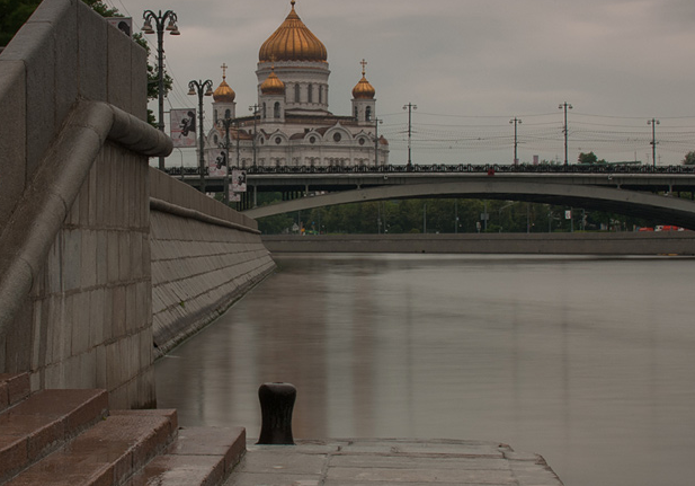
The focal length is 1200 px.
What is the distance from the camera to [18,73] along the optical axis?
742cm

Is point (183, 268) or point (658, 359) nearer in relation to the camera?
point (658, 359)

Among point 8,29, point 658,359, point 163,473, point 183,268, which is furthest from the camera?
point 8,29

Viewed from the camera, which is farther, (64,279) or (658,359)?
(658,359)

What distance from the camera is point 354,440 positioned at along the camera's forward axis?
9.52 meters

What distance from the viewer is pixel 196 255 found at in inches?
1049

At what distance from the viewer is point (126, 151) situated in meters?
10.3

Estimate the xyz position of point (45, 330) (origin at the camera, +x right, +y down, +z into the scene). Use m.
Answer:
(-1.96, 0.57, 7.64)

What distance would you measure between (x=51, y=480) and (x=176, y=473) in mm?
1144

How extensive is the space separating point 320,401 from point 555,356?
21.8 feet

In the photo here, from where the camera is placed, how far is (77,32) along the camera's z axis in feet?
29.3

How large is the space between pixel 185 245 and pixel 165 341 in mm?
5618

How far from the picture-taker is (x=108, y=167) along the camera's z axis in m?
9.58

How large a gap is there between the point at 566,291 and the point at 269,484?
112 ft

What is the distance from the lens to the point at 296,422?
1230 centimetres

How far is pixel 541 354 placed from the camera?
20.1m

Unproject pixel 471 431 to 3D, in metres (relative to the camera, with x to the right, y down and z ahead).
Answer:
(1.22, 1.86, 12.03)

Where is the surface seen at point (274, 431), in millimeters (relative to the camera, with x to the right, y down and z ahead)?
(-529, 1358, 8642)

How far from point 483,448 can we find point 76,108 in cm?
398

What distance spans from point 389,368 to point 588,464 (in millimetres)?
7815

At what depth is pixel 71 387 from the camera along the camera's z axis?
8205 millimetres

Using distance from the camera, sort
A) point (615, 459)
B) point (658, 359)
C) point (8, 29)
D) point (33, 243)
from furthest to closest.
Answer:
point (8, 29), point (658, 359), point (615, 459), point (33, 243)

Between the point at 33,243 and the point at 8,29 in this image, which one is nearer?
the point at 33,243
